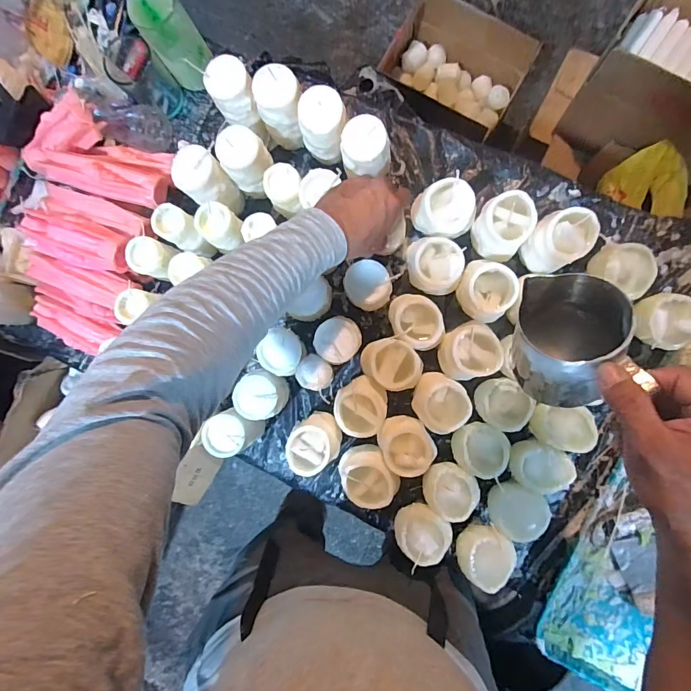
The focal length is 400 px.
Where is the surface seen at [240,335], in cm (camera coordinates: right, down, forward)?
(-8.8, -0.9, 33.7)

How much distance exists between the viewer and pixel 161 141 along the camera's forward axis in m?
0.632

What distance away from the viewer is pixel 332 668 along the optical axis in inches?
12.09

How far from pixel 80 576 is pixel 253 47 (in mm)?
1603

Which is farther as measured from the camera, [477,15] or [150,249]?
[477,15]

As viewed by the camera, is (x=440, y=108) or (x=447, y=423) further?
(x=440, y=108)

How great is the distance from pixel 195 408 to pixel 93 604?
15.3 cm

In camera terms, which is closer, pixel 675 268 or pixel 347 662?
pixel 347 662

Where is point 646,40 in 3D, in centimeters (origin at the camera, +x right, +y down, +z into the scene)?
(65.8, -66.9, 88.5)

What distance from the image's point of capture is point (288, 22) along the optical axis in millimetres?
1343

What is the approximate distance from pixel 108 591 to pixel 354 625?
0.785ft

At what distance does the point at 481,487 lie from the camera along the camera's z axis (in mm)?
542

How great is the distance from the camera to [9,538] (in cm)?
19.1

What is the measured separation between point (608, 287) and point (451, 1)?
3.418 ft

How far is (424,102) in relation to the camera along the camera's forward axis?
0.962 metres

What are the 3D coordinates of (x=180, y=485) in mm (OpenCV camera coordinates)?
(-360, 304, 881)

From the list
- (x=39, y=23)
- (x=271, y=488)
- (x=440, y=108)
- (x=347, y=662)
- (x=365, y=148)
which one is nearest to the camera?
(x=347, y=662)

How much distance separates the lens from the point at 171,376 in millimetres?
277

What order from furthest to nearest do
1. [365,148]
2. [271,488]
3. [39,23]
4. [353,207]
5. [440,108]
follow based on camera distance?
[271,488]
[440,108]
[39,23]
[365,148]
[353,207]

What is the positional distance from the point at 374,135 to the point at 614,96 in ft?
2.196

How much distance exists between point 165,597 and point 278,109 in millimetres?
1474

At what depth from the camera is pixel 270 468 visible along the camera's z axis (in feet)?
2.093

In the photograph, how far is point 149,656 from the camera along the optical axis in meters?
1.261
